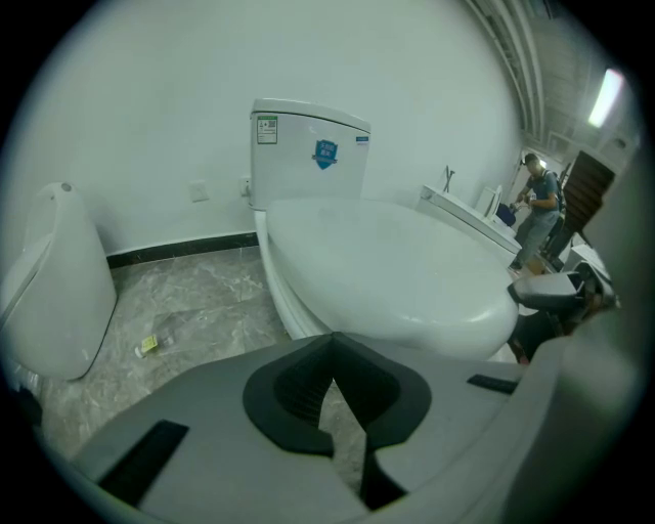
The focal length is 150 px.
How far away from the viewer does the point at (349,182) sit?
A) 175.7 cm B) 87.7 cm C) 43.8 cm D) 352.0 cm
C)

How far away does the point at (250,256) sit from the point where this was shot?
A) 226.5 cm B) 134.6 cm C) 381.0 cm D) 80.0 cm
D)

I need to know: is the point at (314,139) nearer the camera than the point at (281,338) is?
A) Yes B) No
A)

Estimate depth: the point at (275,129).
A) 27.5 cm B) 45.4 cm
A)

